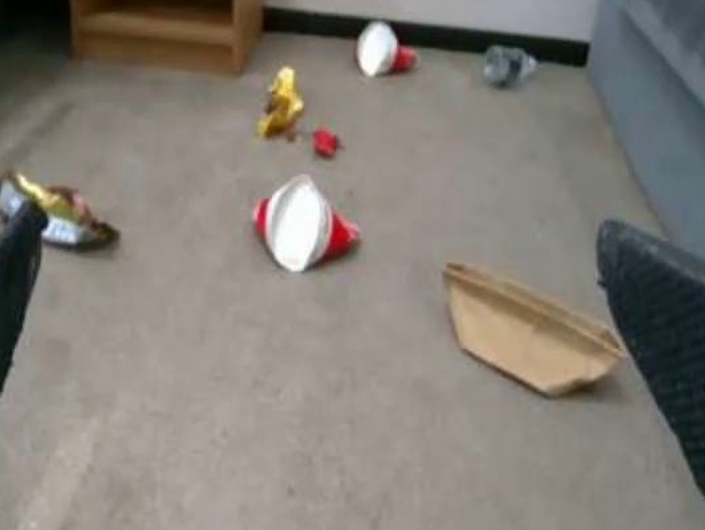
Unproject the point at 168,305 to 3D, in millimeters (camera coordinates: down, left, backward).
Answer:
(38, 234, -804)

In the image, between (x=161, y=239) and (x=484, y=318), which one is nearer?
(x=484, y=318)

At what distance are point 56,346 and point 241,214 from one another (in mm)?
339

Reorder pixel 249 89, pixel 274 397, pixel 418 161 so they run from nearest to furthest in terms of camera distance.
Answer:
pixel 274 397 < pixel 418 161 < pixel 249 89

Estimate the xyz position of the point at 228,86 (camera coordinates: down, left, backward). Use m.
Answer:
(-0.284, 0.265, -1.358)

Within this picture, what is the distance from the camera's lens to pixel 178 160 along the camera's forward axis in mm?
1099

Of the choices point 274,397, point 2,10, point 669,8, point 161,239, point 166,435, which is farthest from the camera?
point 2,10

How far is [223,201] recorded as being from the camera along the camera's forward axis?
1007 mm

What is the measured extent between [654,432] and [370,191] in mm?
508

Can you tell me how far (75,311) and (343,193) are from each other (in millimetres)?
458

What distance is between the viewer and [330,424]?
2.257ft

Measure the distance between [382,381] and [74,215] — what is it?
45.8 centimetres

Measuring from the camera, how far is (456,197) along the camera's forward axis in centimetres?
109.2

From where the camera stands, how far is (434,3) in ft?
5.304

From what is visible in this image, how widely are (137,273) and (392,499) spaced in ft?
1.384

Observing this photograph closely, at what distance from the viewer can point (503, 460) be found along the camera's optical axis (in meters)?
0.680

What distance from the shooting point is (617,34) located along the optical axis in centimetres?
140.6

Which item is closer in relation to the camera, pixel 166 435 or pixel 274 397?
pixel 166 435

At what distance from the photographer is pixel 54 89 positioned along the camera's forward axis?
1273mm

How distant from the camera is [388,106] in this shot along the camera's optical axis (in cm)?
136.1

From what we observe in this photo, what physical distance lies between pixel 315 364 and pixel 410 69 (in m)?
0.913

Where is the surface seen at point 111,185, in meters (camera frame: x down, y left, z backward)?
(-0.095, 0.386, -1.006)

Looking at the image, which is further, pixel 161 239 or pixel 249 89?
pixel 249 89
